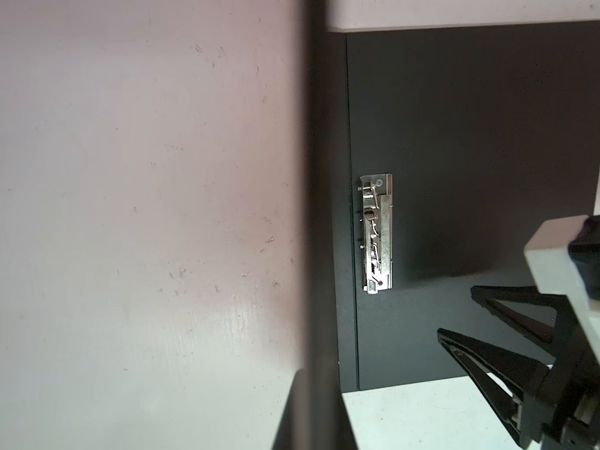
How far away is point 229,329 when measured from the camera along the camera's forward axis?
27.3cm

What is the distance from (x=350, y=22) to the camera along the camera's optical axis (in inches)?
8.90

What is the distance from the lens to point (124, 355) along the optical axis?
0.894 ft

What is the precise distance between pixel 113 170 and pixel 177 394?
0.201 meters

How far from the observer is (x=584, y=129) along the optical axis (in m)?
0.255

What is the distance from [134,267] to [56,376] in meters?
0.126

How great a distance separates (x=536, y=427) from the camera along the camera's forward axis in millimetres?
173

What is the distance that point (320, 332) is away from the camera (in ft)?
0.916

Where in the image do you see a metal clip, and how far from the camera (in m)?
[377, 232], 0.262 m

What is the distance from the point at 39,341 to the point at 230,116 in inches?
9.86

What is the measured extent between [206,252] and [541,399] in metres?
0.246

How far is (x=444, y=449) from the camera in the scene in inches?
12.73

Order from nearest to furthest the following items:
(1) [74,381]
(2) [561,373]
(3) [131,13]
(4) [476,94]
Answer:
(2) [561,373]
(3) [131,13]
(4) [476,94]
(1) [74,381]

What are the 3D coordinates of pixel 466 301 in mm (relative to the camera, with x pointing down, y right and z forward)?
(69, 163, 282)

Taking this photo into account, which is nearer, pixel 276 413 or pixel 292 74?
pixel 292 74

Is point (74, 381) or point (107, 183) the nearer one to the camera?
point (107, 183)

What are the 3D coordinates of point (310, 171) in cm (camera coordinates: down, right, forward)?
(-4.2, 1.0, 24.7)

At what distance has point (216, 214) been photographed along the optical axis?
25.0 cm
